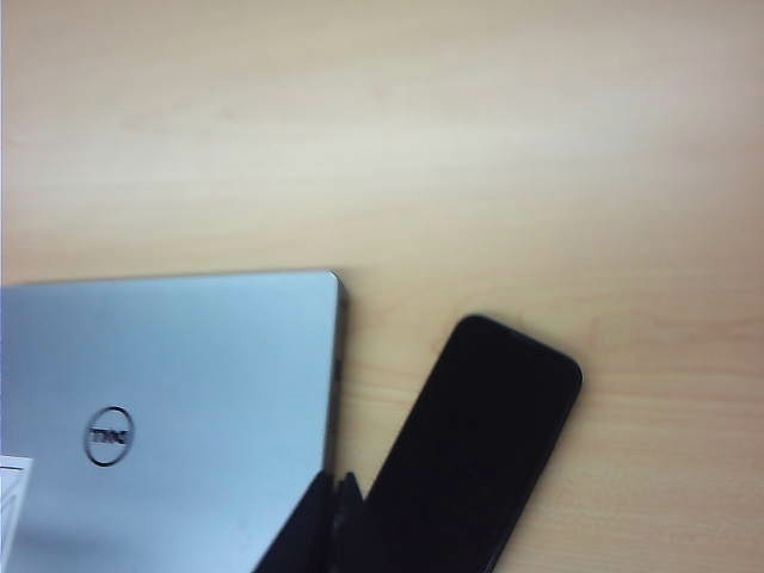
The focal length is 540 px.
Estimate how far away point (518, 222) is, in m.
0.353
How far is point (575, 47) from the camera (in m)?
0.374
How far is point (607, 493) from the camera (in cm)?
29.5
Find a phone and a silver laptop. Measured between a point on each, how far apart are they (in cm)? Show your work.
Phone: at (449, 494), depth ≈ 30.8 cm
Silver laptop: at (168, 402), depth ≈ 37.1 cm
Difference across the image ≈ 18.8 cm
Depth difference = 37.1 − 30.8 = 6.3 cm
Total distance = √(difference across the image² + depth difference²) = √(18.8² + 6.3²) = 19.8 cm
